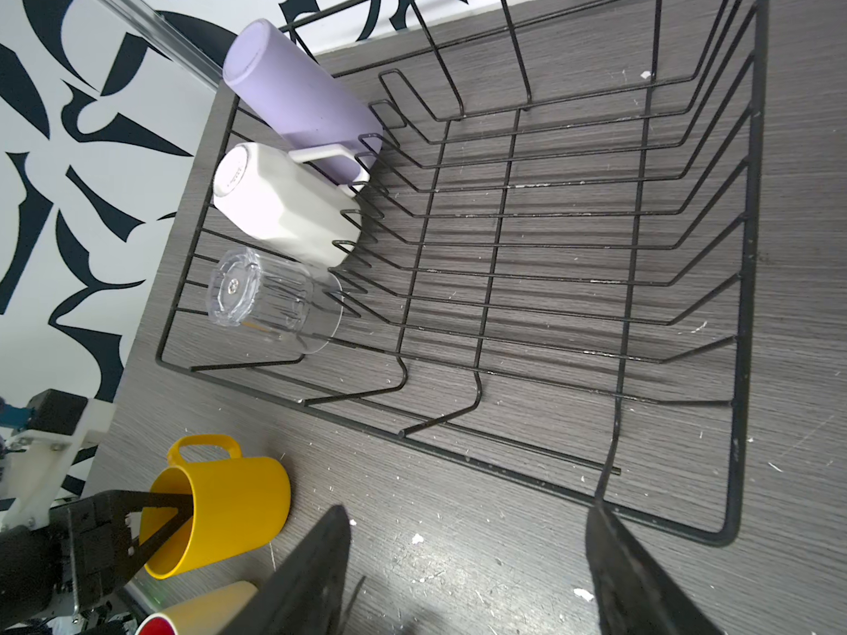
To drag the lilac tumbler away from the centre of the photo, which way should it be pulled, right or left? left
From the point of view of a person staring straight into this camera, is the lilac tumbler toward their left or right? right
